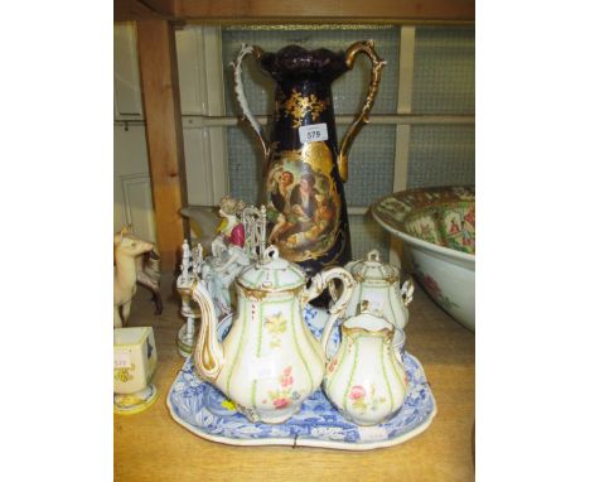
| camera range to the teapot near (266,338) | 0.830 m |
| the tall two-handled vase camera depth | 1.045 m |
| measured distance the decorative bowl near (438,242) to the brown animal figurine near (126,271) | 0.513 m |
